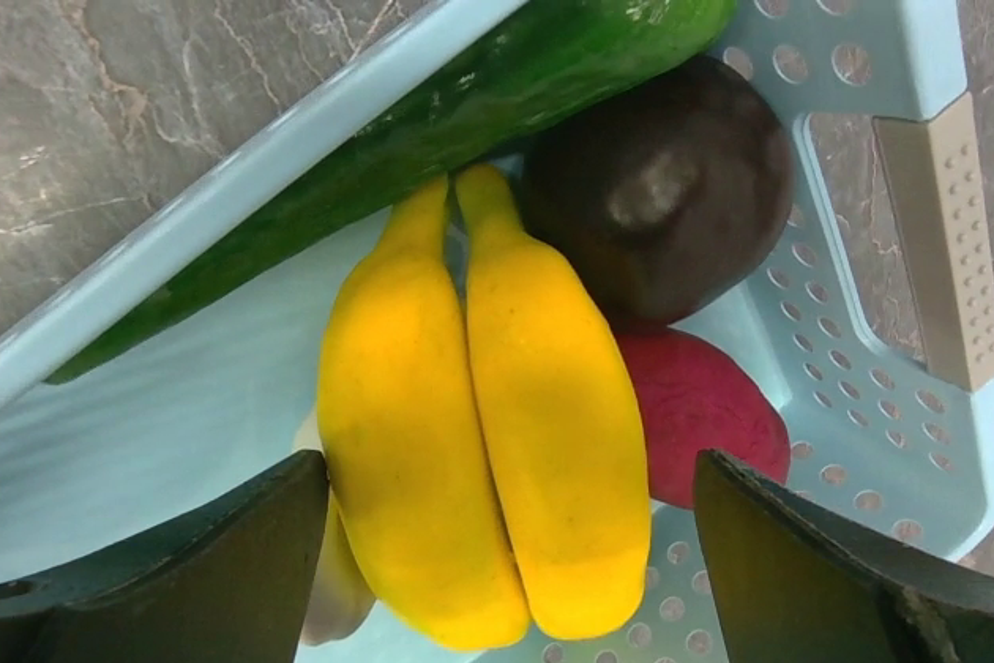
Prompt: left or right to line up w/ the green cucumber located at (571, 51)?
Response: right

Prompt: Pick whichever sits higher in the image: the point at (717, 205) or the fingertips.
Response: the point at (717, 205)

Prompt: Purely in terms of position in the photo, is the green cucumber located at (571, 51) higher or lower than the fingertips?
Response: higher

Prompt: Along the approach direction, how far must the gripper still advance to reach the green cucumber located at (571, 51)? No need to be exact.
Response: approximately 0.05 m

